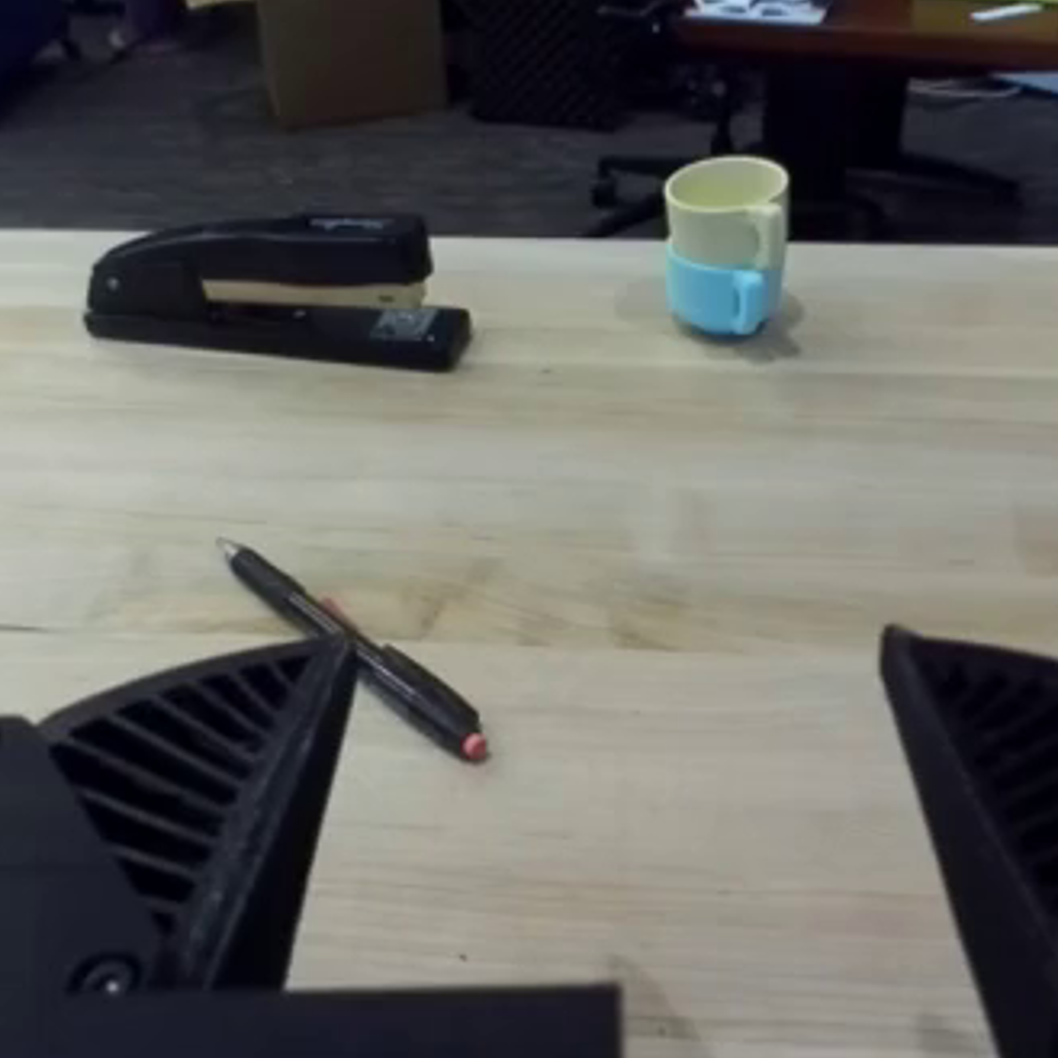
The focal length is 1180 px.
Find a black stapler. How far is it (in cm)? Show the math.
Position in the image: (300, 287)
Opposite edges: (98, 263), (421, 293)
Size in the image = √((421 − 98)² + (293 − 263)²) = 324 px
Actual size ≈ 15.7 cm
Depth = focal length × actual size ÷ size in the image = 1180 × 15.7 ÷ 324 = 57.2 cm
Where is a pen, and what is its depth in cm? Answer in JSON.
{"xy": [406, 683], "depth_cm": 38.0}
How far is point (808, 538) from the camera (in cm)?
44.4
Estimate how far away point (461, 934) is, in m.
0.319
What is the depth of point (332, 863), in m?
0.337
